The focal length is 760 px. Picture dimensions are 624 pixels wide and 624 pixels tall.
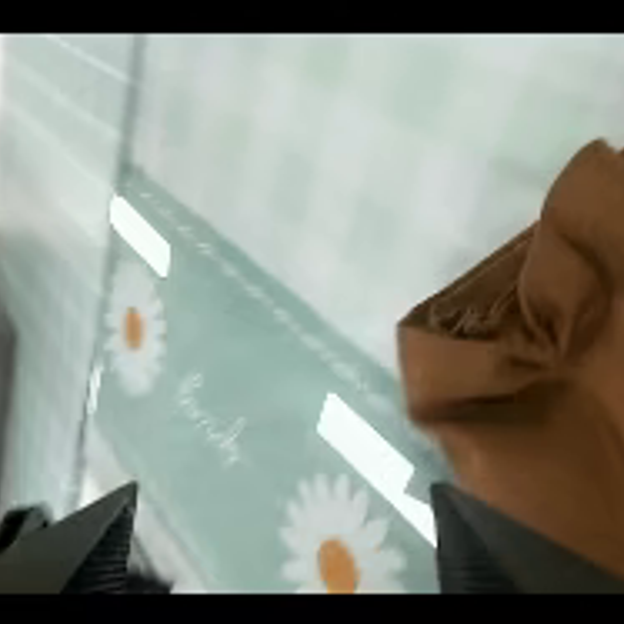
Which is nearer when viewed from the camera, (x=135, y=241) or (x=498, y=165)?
(x=498, y=165)

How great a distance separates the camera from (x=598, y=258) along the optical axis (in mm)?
298

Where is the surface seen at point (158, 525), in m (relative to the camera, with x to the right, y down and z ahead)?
(-0.133, 0.186, 0.650)

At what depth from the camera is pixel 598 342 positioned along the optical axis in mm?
307

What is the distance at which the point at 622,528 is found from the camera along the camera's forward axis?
0.297 meters

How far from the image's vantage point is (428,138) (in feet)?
1.251

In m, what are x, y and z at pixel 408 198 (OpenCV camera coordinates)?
(0.049, -0.057, 0.394)

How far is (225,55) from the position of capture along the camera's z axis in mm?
530

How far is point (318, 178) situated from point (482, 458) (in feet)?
0.663

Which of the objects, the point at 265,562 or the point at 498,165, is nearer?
the point at 498,165

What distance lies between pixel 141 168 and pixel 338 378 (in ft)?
0.987

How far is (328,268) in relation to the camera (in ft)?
1.477

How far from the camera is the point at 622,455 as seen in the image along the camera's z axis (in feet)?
0.990

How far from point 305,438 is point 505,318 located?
18.6cm

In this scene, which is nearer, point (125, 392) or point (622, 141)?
point (622, 141)

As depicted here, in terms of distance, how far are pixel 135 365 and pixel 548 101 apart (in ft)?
1.483

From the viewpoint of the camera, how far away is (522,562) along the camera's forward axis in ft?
0.477

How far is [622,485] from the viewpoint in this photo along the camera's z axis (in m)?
0.299

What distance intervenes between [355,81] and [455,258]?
121 millimetres

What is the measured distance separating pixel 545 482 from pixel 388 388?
0.118m

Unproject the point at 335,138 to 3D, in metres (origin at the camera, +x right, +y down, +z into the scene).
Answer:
(0.013, -0.098, 0.439)

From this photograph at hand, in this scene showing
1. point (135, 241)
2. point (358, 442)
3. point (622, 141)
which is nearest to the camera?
point (622, 141)

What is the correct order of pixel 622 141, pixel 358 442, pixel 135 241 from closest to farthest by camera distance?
pixel 622 141 < pixel 358 442 < pixel 135 241
